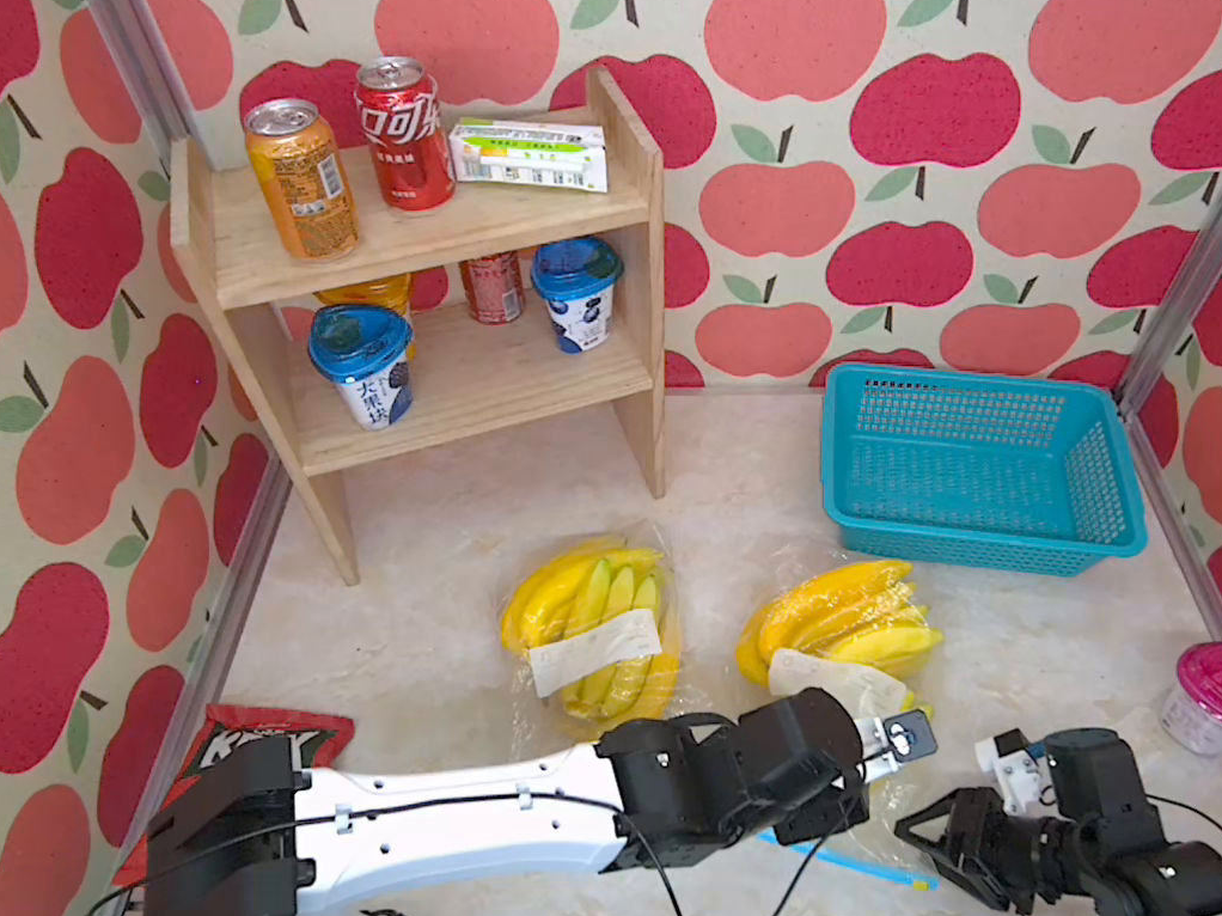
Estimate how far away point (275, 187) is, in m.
0.669
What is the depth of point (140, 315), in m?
0.912
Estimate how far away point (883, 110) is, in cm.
97.2
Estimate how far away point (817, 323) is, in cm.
119.0
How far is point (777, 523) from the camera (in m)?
1.102
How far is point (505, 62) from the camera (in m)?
0.927
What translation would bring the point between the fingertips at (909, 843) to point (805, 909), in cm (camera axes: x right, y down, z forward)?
-9.8, 5.9, -0.6
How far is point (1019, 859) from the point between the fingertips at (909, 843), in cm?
12.3
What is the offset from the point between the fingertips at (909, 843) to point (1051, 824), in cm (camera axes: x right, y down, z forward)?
9.0, -5.7, -9.8
